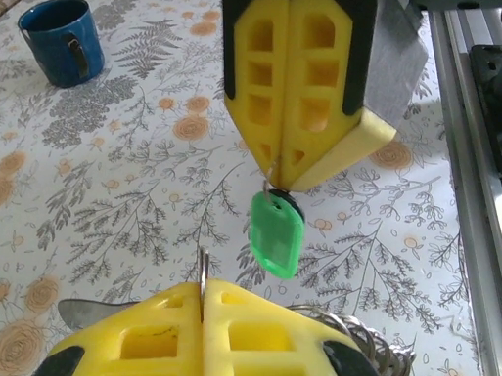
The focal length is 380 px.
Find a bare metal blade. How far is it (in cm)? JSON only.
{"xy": [78, 313], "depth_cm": 29.4}
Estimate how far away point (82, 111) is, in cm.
46.8
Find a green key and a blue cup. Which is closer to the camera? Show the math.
Green key: pixel (276, 229), depth ≈ 13.1 cm
Blue cup: pixel (59, 29), depth ≈ 44.0 cm
Comparison: 13.1 < 44.0
Closer to the camera: green key
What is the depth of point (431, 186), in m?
0.333
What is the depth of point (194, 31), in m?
0.568
